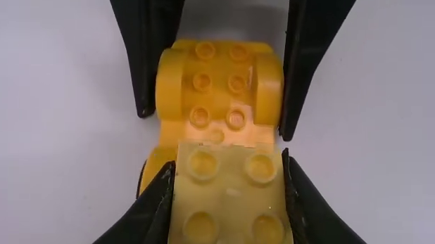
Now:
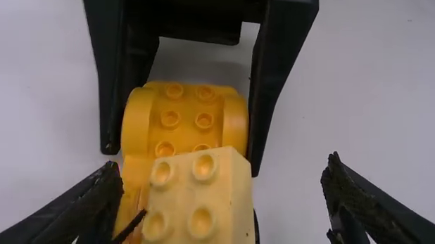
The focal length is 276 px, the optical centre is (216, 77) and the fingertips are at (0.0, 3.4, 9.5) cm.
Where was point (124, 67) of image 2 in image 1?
[149, 30]
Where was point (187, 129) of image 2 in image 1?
[220, 92]
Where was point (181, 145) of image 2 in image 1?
[215, 110]
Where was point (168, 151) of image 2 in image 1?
[202, 115]
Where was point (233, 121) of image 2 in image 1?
[267, 86]
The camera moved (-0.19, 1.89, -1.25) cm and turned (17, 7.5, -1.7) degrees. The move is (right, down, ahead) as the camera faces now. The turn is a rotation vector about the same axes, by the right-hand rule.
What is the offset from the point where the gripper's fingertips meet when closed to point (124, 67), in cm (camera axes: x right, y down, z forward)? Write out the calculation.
In image 1: (149, 30)
Lens distortion: small
Without the rotation = (149, 30) rotated by (-17, -7.5, 1.7) degrees = (110, 110)
Disparity in y = 110 - 67 = 43 px
Pixels from centre = 110 - 77 = 33 px
Depth = (focal length * move down - pixels from centre * move ahead) / disparity = (276 * 1.89 - 33 * (-1.25)) / 43 = (521.64 - (-41.25)) / 43 = 562.89 / 43 = 13.1 cm
Right of the camera = (x - centre x) * depth / focal length = (124 - 216) * 13.1 / 276 = -4.4 cm
Down from the camera = (y - centre y) * depth / focal length = (67 - 77) * 13.1 / 276 = -0.5 cm
Offset = (right, down, depth) - fingertips = (-4.4, -0.5, 13.1) - (0.0, 3.4, 9.5) = (-4.4, -3.9, 3.6) cm
Between the fingers? no
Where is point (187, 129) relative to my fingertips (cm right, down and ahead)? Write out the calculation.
In image 1: (220, 92)
Lens distortion: small
Without the rotation = (220, 92) rotated by (-17, -7.5, 1.7) degrees = (181, 178)
Disparity in y = 178 - 129 = 49 px
Pixels from centre = 178 - 77 = 101 px
Depth = (focal length * move down - pixels from centre * move ahead) / disparity = (276 * 1.89 - 101 * (-1.25)) / 49 = (521.64 - (-126.25)) / 49 = 647.89 / 49 = 13.2 cm
Right of the camera = (x - centre x) * depth / focal length = (187 - 216) * 13.2 / 276 = -1.4 cm
Down from the camera = (y - centre y) * depth / focal length = (129 - 77) * 13.2 / 276 = 2.5 cm
Offset = (right, down, depth) - fingertips = (-1.4, 2.5, 13.2) - (0.0, 3.4, 9.5) = (-1.4, -0.9, 3.7) cm
Between the fingers? no
